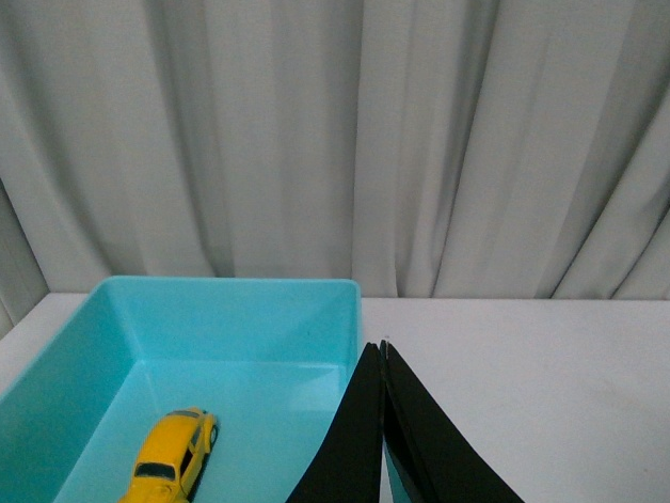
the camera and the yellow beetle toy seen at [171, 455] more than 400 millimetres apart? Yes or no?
no
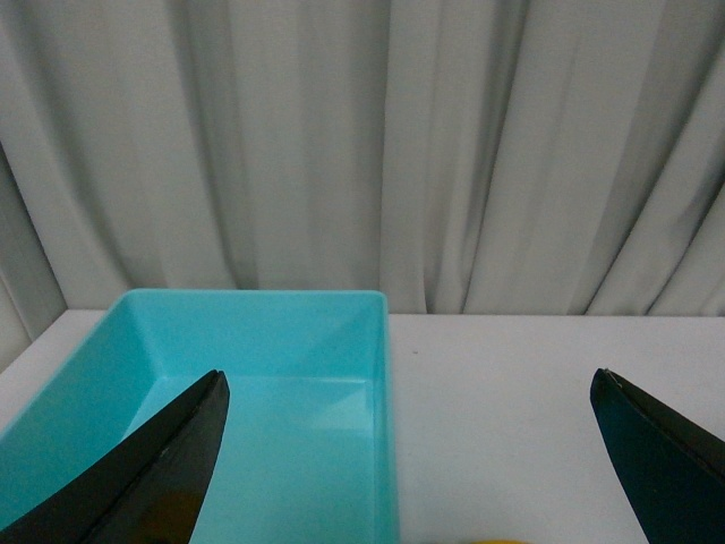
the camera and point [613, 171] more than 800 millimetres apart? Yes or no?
no
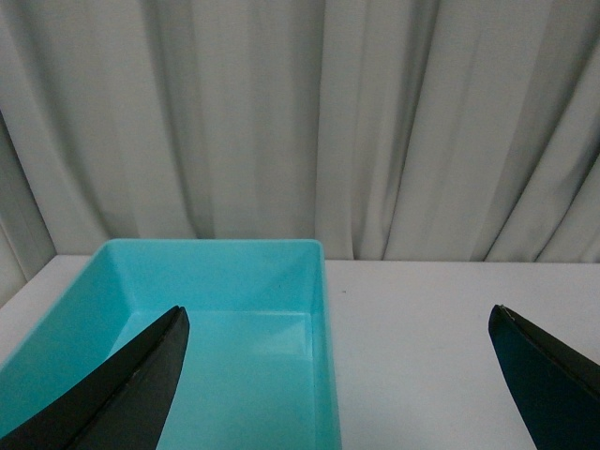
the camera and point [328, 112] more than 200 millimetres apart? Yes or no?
yes
